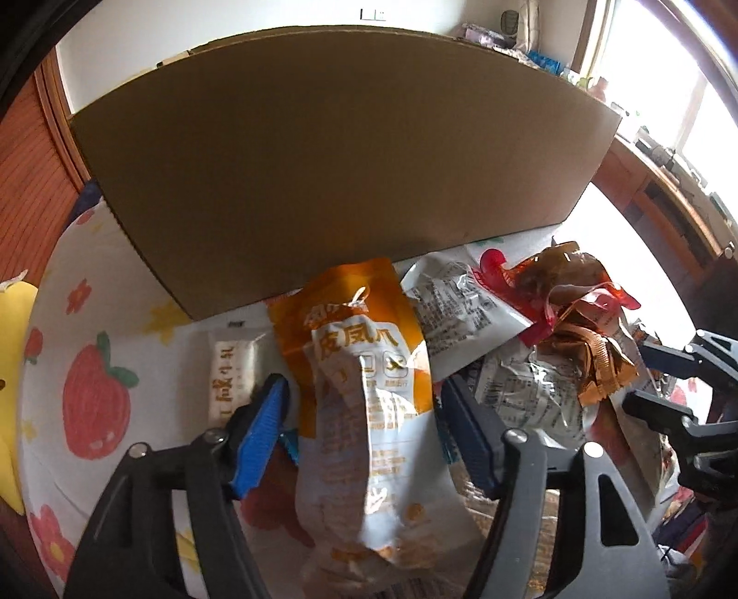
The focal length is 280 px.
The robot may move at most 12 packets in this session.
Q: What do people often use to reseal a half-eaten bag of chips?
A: A clip or clothespin
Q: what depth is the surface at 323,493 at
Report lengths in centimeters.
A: 8.0 centimeters
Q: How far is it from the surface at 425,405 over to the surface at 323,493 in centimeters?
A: 5.0 centimeters
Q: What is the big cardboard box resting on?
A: It is resting on a table covered with a patterned cloth.
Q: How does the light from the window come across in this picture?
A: The window is so bright that it looks washed out to white.
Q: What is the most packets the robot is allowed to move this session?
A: It may move at most 12 packets.
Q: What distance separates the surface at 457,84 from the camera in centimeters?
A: 7.4 centimeters
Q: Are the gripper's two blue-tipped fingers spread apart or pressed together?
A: Spread apart
